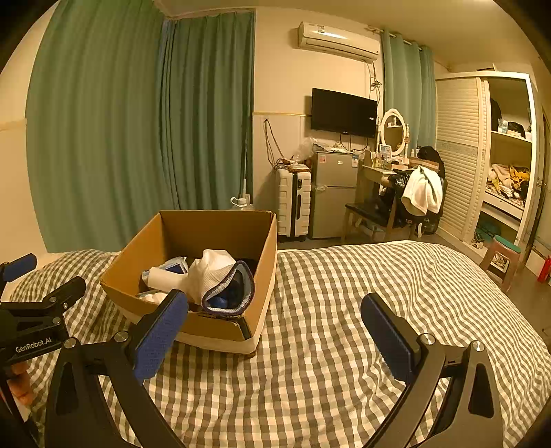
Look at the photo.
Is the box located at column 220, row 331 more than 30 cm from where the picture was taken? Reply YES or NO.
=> NO
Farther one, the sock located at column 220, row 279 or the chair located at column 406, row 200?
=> chair
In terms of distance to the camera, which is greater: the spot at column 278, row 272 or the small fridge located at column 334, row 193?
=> small fridge located at column 334, row 193
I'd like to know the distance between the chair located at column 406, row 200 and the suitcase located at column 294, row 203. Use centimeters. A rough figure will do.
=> 90
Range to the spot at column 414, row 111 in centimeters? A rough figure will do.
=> 167
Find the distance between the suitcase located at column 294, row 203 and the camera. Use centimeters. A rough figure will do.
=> 168
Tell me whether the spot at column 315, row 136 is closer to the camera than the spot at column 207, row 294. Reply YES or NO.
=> NO
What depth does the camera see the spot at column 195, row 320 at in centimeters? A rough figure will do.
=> 18
